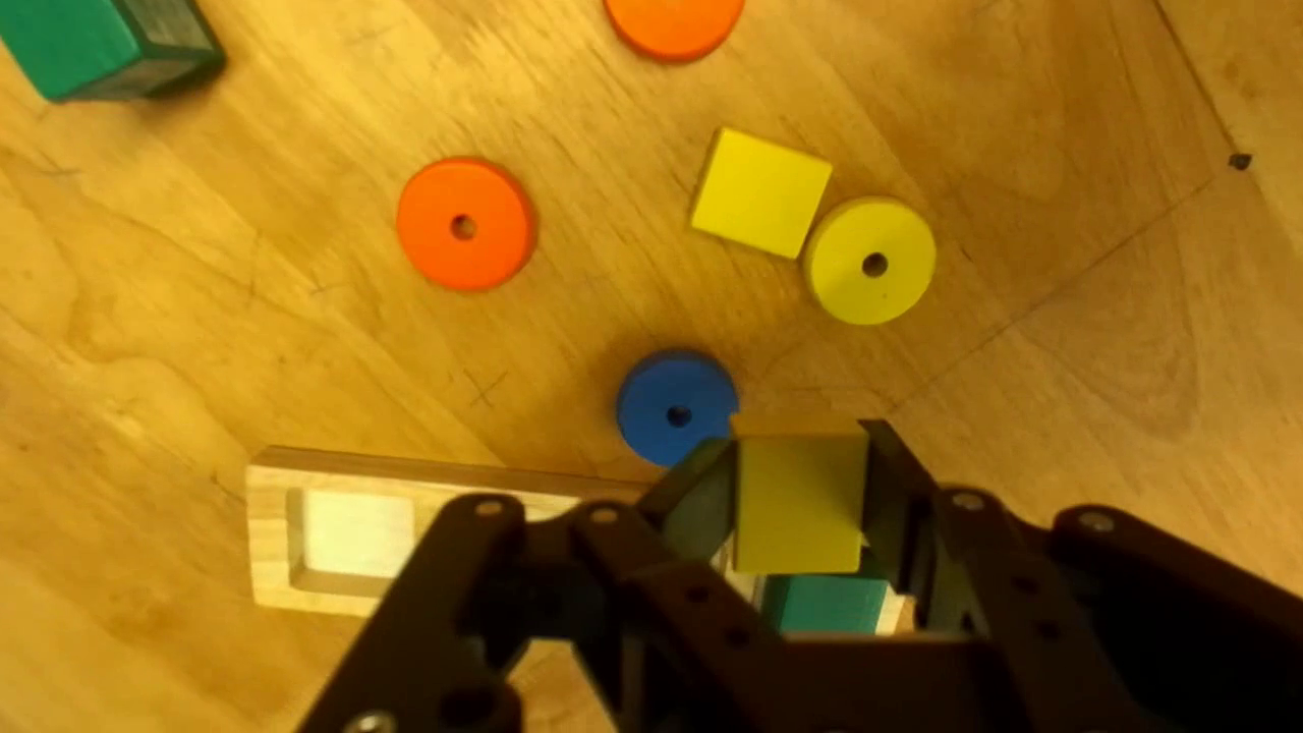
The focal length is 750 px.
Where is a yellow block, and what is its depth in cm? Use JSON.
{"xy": [767, 181], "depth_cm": 20.4}
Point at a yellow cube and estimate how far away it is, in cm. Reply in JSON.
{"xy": [798, 471], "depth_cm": 16.0}
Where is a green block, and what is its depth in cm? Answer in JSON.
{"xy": [102, 49], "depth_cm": 16.7}
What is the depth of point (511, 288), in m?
0.222
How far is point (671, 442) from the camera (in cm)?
23.0
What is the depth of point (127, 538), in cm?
25.0
